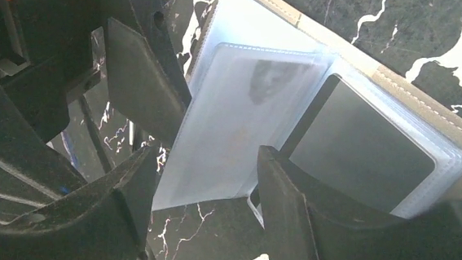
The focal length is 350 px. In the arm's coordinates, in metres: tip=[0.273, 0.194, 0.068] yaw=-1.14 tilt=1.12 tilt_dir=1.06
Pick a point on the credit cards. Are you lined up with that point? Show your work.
Credit cards: at (358, 144)
Spot straight below the gripper: (289, 138)
Error right in the picture ≈ 0.045 m
Error up in the picture ≈ 0.004 m
Picture right, in the arm's axes = (cos(yaw), sin(yaw)) = (cos(-1.14), sin(-1.14)) = (0.418, -0.909)
Picture up, in the arm's axes = (-sin(yaw), cos(yaw)) = (0.909, 0.418)
Move = error right × picture right + error up × picture up = 0.045 × (0.418, -0.909) + 0.004 × (0.909, 0.418) = (0.022, -0.039) m
Target = tip + move = (0.273, 0.194) + (0.022, -0.039) = (0.295, 0.155) m
Distance to move = √(0.022² + (-0.039)²) = 0.045 m
Lined up (within 0.02 m)? 0.045 ≥ 0.02, so no
